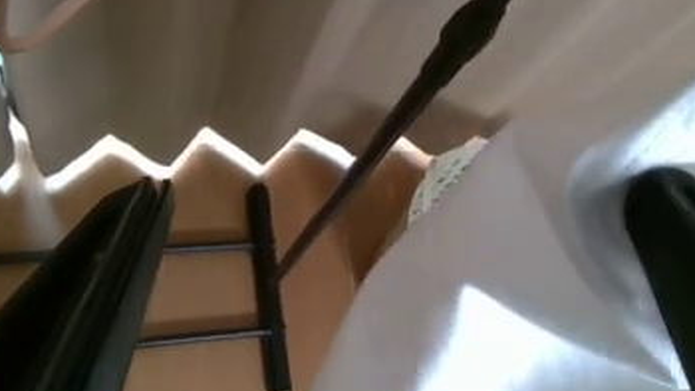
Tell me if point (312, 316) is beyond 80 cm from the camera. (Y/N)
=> Y
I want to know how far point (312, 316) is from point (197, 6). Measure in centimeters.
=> Close to 62.6 cm.
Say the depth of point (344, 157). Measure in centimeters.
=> It's 142.5 cm away.
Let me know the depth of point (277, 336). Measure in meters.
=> Around 1.204 m.
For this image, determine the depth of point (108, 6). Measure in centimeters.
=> The depth is 90.2 cm.
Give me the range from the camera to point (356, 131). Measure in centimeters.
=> Maybe 133.4 cm.
